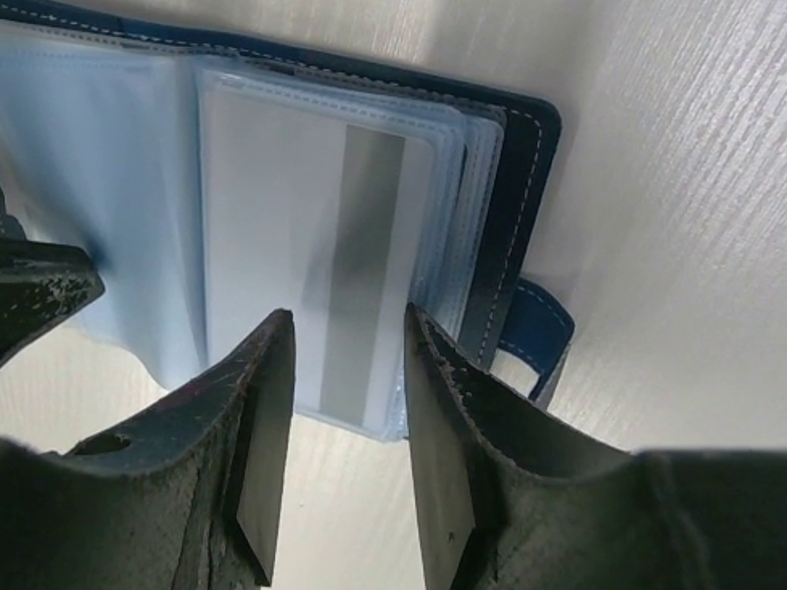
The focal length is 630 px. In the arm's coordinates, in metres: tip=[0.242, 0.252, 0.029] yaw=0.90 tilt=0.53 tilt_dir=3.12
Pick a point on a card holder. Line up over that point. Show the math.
Card holder: pixel (127, 142)
Going straight down, the gripper lands at: (365, 296)
Error right in the picture ≈ -0.062 m
Error up in the picture ≈ 0.034 m
Picture right, in the arm's axes = (cos(yaw), sin(yaw)) = (cos(0.90), sin(0.90)) = (0.622, 0.783)
Picture up, in the arm's axes = (-sin(yaw), cos(yaw)) = (-0.783, 0.622)
Move = error right × picture right + error up × picture up = -0.062 × (0.622, 0.783) + 0.034 × (-0.783, 0.622) = (-0.065, -0.027) m
Target = tip + move = (0.242, 0.252) + (-0.065, -0.027) = (0.177, 0.225) m
Length of the move = √((-0.065)² + (-0.027)²) = 0.070 m
Lined up already (within 0.02 m)? 0.070 ≥ 0.02, so no
